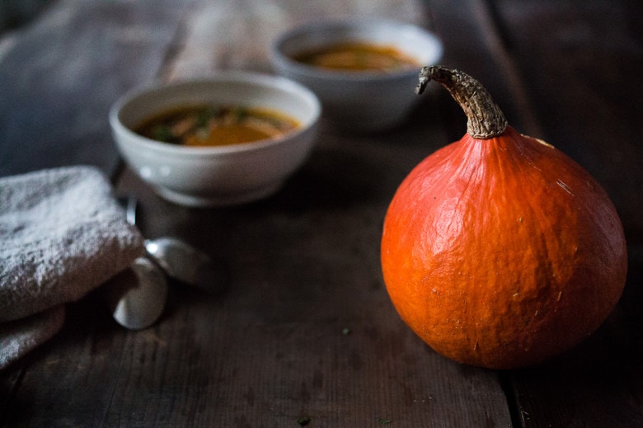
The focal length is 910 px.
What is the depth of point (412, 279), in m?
0.535
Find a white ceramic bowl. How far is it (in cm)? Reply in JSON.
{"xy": [218, 161], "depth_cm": 66.2}
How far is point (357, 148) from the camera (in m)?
0.790
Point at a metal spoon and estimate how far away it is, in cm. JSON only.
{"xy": [138, 290], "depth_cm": 59.3}
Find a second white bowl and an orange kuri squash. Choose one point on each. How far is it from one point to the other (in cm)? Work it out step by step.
Second white bowl: pixel (359, 87), depth: about 76.6 cm
Orange kuri squash: pixel (499, 242), depth: about 51.1 cm
Offset in the image plane: about 13.9 cm
Depth offset = 76.6 - 51.1 = 25.5 cm
Total distance = sqrt(offset in the image plane^2 + depth offset^2) = sqrt(13.9^2 + 25.5^2) = 29.0 cm
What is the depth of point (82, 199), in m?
0.619
